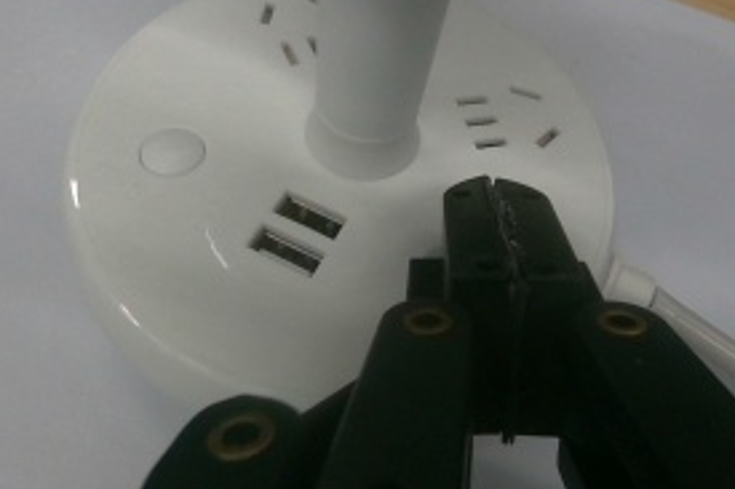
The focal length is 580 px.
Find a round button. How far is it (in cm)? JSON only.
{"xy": [172, 148], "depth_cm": 11.5}
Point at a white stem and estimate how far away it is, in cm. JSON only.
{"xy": [383, 28], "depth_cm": 9.1}
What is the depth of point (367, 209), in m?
0.116
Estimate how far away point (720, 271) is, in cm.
16.3
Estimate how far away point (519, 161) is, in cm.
13.0
